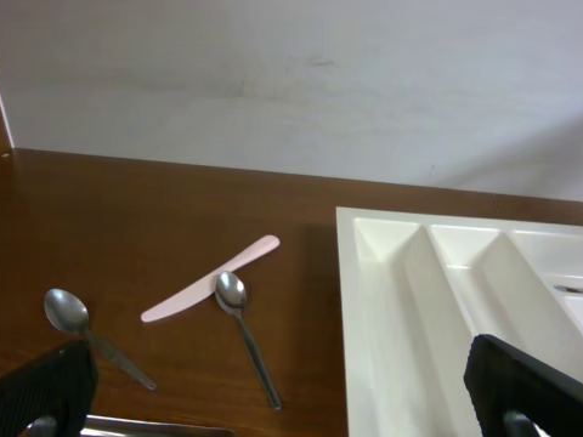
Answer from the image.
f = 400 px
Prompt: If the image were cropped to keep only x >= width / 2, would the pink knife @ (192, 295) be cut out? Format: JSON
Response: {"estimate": "yes"}

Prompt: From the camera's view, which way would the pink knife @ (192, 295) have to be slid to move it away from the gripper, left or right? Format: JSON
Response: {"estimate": "left"}

